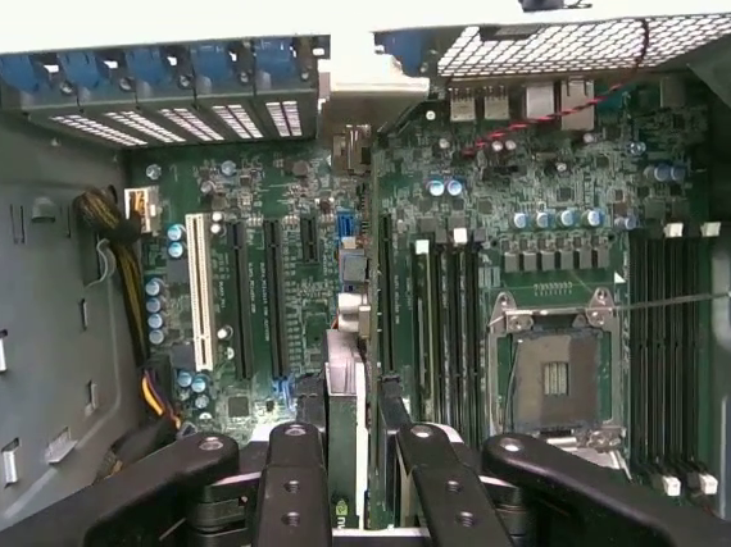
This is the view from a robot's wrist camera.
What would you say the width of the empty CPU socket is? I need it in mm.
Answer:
48 mm
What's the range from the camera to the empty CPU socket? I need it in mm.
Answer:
287 mm
